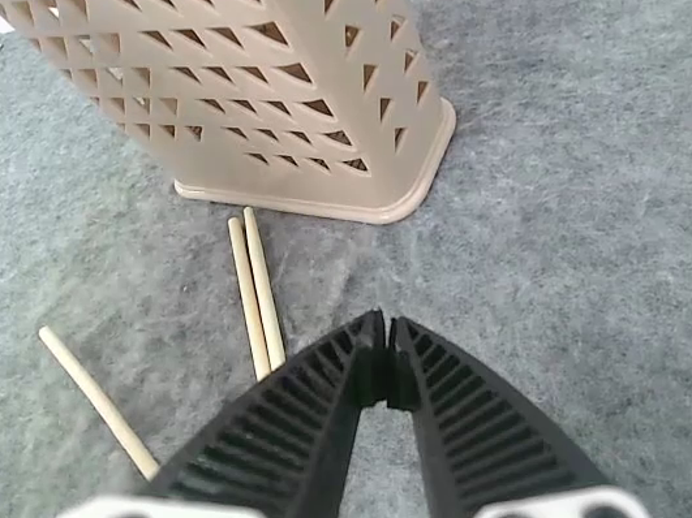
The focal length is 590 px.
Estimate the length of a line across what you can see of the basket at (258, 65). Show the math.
Actual size ~ 14.2 cm
Opposite edges: (55, 65), (425, 65)
Apparent size = 425 - 55 = 370 px
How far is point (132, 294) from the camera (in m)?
0.260
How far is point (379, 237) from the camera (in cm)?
23.7
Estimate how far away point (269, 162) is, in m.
0.236
